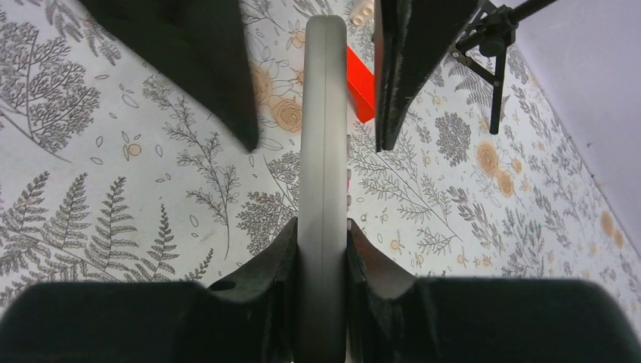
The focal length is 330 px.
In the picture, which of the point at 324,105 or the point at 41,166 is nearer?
the point at 324,105

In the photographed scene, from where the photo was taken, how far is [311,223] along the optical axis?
0.11m

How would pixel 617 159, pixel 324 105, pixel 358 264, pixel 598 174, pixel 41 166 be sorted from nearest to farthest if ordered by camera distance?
pixel 358 264
pixel 324 105
pixel 41 166
pixel 617 159
pixel 598 174

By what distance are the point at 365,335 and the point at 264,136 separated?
0.20 metres

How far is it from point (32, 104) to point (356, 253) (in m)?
0.21

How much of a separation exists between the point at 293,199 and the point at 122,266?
0.397 ft

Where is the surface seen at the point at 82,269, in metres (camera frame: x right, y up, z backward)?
(-0.138, -0.048, -0.186)

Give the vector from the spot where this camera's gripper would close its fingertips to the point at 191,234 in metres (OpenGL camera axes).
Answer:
(-0.087, -0.014, -0.067)

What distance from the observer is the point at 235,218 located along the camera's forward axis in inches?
9.13

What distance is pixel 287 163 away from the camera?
0.26 m

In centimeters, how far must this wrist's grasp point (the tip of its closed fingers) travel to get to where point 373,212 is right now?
14.9

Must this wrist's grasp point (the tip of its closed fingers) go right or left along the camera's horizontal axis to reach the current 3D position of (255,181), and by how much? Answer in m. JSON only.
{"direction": "left", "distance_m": 0.050}

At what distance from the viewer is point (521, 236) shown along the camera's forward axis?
0.39 meters

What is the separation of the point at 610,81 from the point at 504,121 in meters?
0.17

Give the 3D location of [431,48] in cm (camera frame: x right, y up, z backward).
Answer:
(2.9, 3.7, -8.7)

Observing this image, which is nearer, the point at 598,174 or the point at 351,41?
the point at 351,41

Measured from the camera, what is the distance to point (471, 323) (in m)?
0.03

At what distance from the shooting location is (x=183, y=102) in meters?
0.23

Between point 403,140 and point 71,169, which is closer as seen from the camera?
point 71,169

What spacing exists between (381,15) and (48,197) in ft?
0.67

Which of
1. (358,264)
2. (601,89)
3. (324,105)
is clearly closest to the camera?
(358,264)

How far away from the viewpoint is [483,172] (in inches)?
14.76

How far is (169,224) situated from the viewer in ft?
0.69

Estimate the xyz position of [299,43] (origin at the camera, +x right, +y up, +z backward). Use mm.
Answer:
(-20, 122, -280)

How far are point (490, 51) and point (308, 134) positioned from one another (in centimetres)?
28.7

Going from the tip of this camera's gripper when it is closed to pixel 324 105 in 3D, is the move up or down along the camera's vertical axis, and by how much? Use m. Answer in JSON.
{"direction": "up", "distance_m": 0.047}

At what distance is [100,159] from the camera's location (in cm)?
19.8
